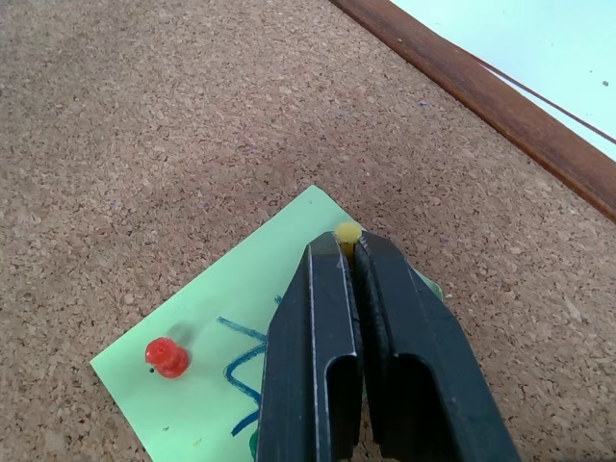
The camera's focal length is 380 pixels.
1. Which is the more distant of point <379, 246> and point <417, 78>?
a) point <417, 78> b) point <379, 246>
a) point <417, 78>
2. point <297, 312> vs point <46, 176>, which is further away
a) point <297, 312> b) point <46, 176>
b) point <46, 176>
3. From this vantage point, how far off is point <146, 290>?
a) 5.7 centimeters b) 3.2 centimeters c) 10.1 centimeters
c) 10.1 centimeters
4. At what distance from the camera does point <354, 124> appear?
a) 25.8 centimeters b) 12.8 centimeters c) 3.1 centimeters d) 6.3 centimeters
b) 12.8 centimeters
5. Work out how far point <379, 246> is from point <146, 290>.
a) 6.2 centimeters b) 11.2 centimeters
a) 6.2 centimeters
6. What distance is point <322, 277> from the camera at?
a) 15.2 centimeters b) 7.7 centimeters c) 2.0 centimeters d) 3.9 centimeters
b) 7.7 centimeters
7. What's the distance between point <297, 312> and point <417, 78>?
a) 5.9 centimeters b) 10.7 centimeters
b) 10.7 centimeters
